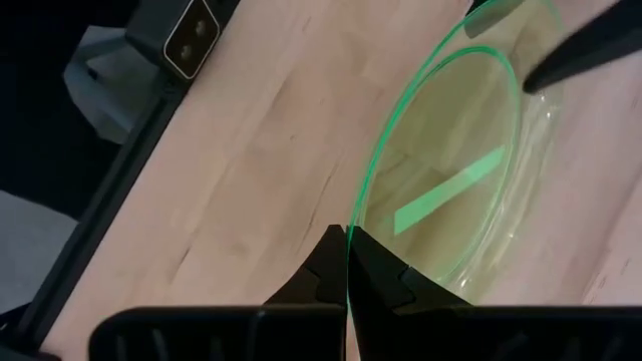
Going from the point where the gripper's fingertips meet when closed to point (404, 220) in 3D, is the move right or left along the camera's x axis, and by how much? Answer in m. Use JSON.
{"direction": "right", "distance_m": 0.054}

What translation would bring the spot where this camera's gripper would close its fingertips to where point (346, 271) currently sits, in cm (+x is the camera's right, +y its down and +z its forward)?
(-0.4, 0.2, -3.6)

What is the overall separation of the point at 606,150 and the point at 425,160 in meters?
0.148

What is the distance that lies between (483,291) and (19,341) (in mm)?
334

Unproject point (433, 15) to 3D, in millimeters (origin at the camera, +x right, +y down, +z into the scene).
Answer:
(89, -128, 247)

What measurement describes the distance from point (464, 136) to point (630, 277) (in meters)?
0.173

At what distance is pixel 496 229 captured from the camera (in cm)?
24.6

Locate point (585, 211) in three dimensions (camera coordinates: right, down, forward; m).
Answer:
(0.210, 0.023, 0.250)

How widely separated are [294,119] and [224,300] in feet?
0.466

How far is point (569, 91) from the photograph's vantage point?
0.825ft

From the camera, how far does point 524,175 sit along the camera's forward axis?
0.248 metres

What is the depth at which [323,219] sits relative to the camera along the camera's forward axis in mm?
240

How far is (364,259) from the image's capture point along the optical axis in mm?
80

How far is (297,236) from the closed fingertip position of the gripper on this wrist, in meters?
0.134

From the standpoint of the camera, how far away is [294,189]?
0.783ft

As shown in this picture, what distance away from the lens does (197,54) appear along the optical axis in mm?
216

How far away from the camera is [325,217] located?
24.0 cm

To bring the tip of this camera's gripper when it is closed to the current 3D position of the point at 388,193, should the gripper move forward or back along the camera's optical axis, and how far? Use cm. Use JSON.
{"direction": "forward", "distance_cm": 12.9}

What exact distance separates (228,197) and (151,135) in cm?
7.1

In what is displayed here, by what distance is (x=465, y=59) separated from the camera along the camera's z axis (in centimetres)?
24.3

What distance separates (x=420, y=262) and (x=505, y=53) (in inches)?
6.79

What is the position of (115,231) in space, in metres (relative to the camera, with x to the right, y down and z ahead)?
(-0.146, 0.035, 0.231)
